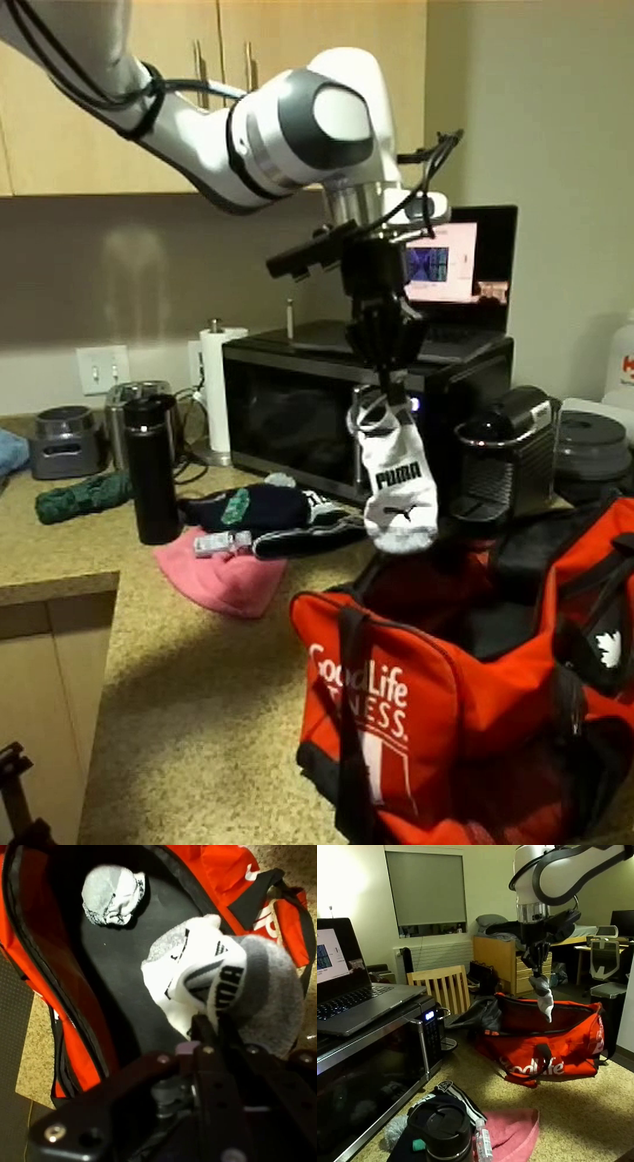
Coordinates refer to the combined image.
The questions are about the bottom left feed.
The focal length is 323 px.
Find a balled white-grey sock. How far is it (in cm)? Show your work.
Pixel: (113, 895)
Edge pixels: (105, 925), (119, 865)
Size in pixels = sqrt((119 - 105)**2 + (925 - 865)**2) = 62 px
True size ~ 8.3 cm
Depth = focal length * true size / size in pixels = 323 * 8.3 / 62 = 43.2 cm
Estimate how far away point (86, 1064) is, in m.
0.396
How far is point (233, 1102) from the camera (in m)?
0.090
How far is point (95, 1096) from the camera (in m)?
0.099
